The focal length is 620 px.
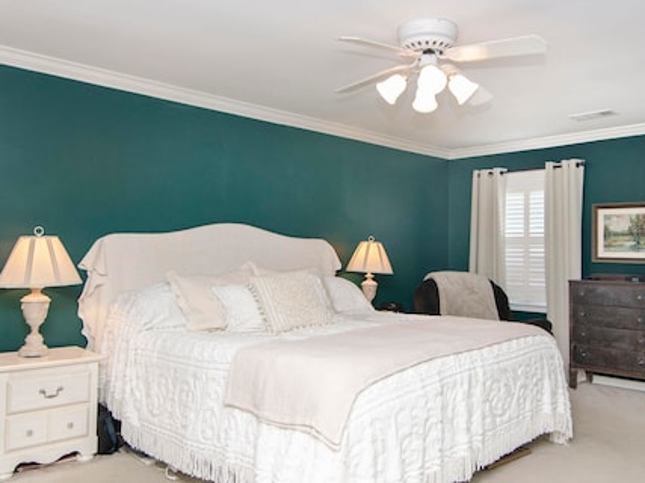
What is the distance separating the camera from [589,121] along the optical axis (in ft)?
17.5

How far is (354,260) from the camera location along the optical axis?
5.61 meters

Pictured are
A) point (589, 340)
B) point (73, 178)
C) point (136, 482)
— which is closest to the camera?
point (136, 482)

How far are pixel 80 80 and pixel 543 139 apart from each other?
426 centimetres

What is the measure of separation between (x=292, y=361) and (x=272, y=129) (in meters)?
2.83

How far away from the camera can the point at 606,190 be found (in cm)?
576

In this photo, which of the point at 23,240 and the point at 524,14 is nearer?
the point at 524,14

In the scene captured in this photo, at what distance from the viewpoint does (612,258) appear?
18.7 feet

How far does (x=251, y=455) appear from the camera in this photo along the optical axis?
9.58 feet

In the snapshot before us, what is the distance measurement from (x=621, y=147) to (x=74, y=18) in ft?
15.5

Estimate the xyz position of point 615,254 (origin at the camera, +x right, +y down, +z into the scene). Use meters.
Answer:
(2.72, 0.12, 5.68)

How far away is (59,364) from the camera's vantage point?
3.58m

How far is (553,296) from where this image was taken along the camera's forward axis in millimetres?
5954

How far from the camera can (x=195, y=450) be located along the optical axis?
127 inches

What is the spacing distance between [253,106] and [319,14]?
6.65 ft

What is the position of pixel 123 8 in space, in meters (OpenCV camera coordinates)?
(-0.97, -1.14, 3.06)

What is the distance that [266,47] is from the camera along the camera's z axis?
357 centimetres

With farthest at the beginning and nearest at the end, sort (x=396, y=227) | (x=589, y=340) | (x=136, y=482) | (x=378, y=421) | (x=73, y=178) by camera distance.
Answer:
(x=396, y=227)
(x=589, y=340)
(x=73, y=178)
(x=136, y=482)
(x=378, y=421)

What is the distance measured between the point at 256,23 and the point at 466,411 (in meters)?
2.25

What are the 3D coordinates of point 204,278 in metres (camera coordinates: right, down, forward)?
(-0.76, 0.24, 4.11)

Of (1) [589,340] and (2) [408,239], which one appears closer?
(1) [589,340]

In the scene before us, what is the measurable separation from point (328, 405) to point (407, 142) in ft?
14.1
